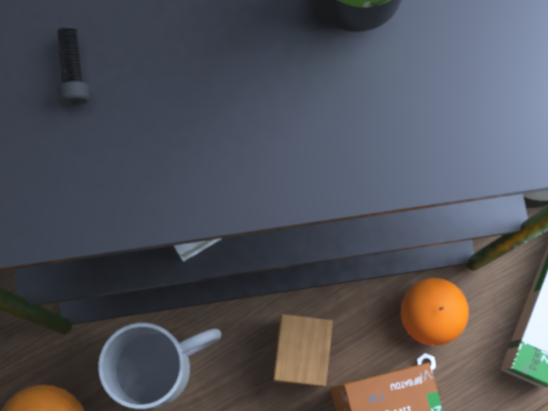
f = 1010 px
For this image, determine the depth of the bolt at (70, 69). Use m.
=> Maybe 0.596 meters.
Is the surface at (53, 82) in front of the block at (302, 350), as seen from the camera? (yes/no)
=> yes
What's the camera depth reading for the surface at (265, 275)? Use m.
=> 0.967 meters or so.
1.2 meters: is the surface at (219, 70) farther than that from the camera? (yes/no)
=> no
